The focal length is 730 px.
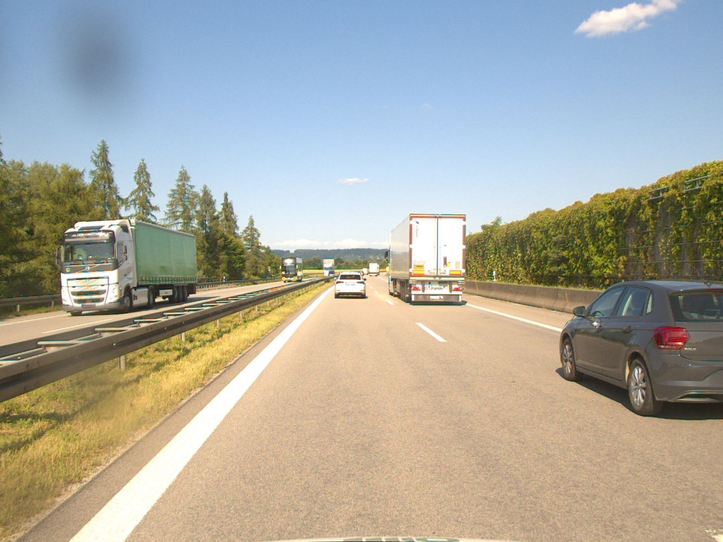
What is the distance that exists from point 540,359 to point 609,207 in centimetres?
1764

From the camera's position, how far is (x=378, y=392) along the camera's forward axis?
9.29 m

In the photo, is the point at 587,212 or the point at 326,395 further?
the point at 587,212

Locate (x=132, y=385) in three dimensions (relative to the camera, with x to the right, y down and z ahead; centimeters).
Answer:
(-270, 129, 862)

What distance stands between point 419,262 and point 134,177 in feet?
148

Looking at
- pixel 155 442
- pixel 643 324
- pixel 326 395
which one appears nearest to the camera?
pixel 155 442

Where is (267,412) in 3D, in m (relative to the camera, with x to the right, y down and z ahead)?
(-1.01, 1.45, 7.88)

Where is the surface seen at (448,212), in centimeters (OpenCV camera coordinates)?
(390, -253, 3279)

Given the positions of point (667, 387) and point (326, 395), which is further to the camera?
point (326, 395)

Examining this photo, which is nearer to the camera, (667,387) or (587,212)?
(667,387)

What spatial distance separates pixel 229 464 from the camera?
5.82 metres

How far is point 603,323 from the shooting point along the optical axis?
30.2 feet

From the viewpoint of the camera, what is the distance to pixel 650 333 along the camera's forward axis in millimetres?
7841

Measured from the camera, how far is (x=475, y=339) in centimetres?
1657

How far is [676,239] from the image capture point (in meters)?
23.5

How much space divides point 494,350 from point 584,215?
61.2ft

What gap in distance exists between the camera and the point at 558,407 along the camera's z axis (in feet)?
27.3

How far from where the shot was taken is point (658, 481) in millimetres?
5350

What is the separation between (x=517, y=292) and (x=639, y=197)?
12462 mm

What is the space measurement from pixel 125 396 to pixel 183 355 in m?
4.12

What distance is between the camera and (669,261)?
78.9 ft

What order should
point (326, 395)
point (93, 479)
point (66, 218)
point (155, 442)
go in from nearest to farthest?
1. point (93, 479)
2. point (155, 442)
3. point (326, 395)
4. point (66, 218)

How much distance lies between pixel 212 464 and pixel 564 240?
3082cm
